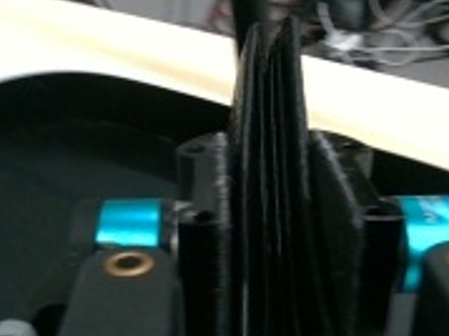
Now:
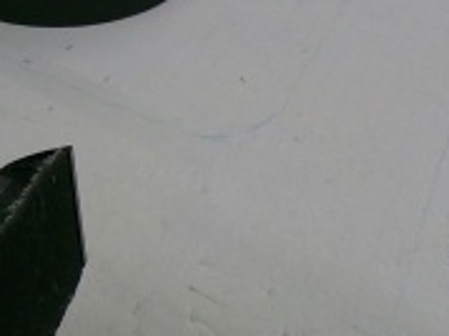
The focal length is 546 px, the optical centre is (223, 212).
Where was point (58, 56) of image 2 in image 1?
out of view
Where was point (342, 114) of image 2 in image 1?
out of view
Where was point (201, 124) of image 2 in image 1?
out of view
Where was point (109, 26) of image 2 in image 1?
out of view
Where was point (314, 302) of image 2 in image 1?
out of view
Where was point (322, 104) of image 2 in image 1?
out of view
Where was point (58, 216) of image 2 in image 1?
on the gripper
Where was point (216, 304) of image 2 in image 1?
out of view
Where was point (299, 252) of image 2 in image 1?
out of view
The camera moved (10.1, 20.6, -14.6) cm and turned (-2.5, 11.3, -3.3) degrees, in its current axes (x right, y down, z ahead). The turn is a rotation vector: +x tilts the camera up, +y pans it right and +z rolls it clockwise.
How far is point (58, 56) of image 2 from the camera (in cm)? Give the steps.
In image 1: out of view, so can't triangulate
Depth by eye ≈ 24.4 cm
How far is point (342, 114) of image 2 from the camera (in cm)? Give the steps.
In image 1: out of view, so can't triangulate
Depth by eye ≈ 23.5 cm
